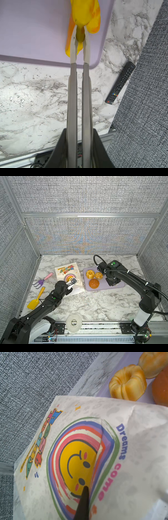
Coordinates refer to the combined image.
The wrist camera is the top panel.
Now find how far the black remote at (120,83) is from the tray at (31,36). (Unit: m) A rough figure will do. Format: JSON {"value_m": 0.32}
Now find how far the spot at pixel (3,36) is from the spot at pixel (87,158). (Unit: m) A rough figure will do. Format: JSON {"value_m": 0.22}
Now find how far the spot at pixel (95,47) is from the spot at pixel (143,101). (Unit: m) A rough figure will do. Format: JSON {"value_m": 0.35}
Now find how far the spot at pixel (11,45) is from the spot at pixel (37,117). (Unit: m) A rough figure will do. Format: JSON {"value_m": 0.18}
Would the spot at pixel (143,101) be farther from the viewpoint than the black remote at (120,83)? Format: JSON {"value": true}
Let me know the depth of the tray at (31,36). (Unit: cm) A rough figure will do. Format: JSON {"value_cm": 18}
